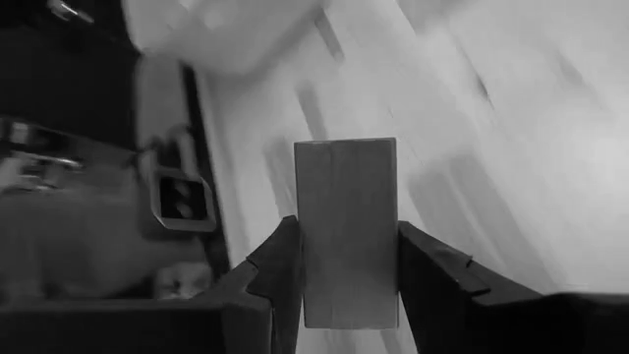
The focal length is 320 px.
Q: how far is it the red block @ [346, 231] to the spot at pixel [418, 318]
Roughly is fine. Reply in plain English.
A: The 3D distance between the red block @ [346, 231] and the spot at pixel [418, 318] comes to 1 inch.
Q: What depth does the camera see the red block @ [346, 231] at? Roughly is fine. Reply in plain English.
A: The camera depth at the red block @ [346, 231] is 4 inches.
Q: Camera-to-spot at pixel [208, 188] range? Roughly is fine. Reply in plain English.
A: Seen from the camera, the spot at pixel [208, 188] lies at a depth of 10 inches.
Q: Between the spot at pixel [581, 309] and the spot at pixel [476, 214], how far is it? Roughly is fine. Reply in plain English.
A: Straight-line distance, the spot at pixel [476, 214] to the spot at pixel [581, 309]: 5 inches.
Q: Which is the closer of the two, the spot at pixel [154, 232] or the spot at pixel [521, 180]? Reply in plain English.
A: Depth-wise, of the spot at pixel [154, 232] and the spot at pixel [521, 180], the nearer is the spot at pixel [521, 180].
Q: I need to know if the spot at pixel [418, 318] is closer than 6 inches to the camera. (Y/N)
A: Y
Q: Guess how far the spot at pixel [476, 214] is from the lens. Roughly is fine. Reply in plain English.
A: The z-distance from the camera to the spot at pixel [476, 214] is 6 inches.
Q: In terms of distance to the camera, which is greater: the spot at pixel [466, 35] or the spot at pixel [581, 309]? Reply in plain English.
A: Comparing the spot at pixel [466, 35] with the spot at pixel [581, 309], the object at greater depth is the spot at pixel [466, 35].
